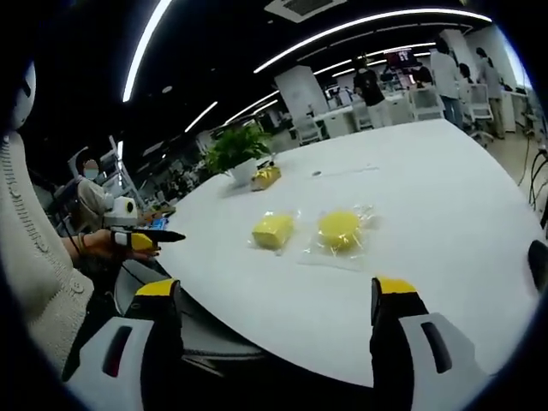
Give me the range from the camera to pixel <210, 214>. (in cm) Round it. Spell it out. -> eighty-eight centimetres
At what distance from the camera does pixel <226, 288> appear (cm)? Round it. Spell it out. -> thirty-six centimetres
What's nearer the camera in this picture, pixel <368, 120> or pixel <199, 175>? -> pixel <368, 120>
